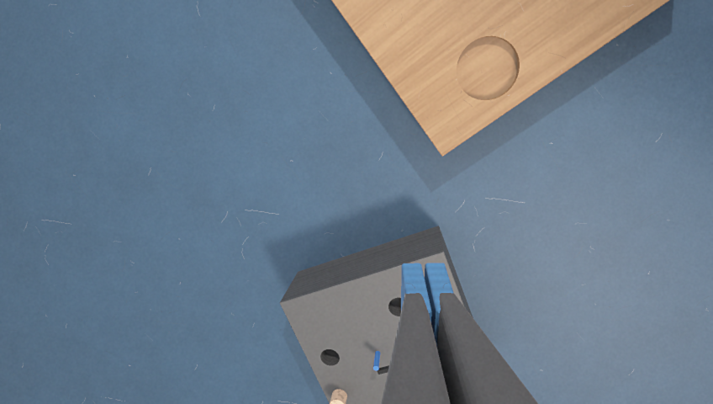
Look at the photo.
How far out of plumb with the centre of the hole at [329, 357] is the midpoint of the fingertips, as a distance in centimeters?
18.3 centimeters.
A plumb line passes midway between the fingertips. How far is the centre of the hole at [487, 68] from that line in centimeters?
7.3 centimeters.
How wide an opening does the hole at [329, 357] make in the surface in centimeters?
1.6 centimeters.
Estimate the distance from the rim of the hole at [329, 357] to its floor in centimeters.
1.3 centimeters.
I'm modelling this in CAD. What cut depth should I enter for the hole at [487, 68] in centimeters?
0.5 centimeters.
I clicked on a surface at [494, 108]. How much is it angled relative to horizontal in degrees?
0°.
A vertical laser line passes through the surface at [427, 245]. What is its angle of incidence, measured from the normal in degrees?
90°.
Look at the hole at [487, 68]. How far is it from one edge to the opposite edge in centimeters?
4.2 centimeters.
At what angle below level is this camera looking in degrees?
72°.
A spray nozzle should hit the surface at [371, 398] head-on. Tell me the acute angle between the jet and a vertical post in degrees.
0°.
